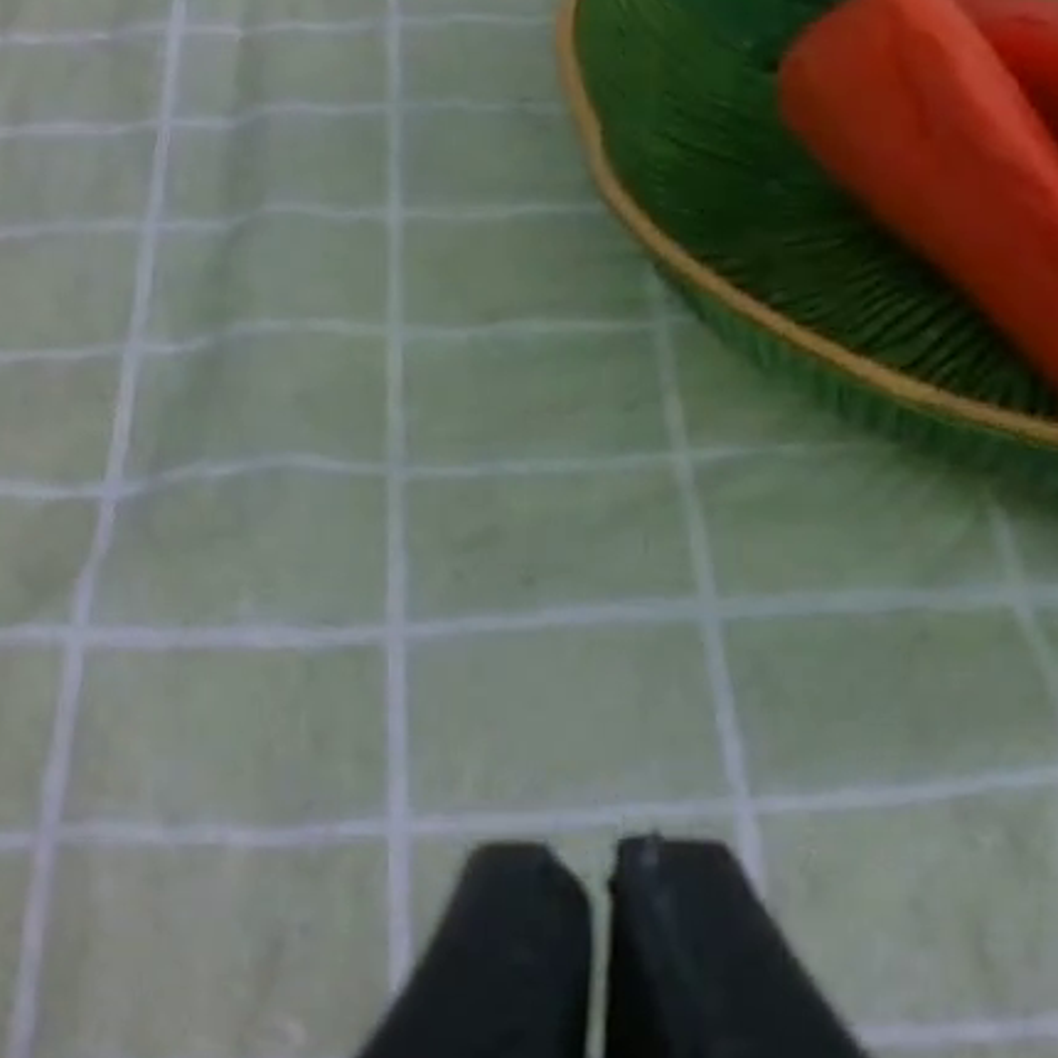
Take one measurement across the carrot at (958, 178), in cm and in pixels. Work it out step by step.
Physical size ~ 3.2 cm
Endpoints: (893, 235), (1037, 112)
Size in pixels = sqrt((1037 - 893)**2 + (235 - 112)**2) = 189 px
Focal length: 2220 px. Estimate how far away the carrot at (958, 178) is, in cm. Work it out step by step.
Distance = focal length * physical size / size in pixels = 2220 * 3.2 / 189 = 37.6 cm
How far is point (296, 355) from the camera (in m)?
0.395
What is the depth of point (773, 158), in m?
0.438
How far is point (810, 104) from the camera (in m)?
0.410
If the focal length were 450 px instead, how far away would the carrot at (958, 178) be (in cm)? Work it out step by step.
Distance = focal length * physical size / size in pixels = 450 * 3.2 / 189 = 7.6 cm
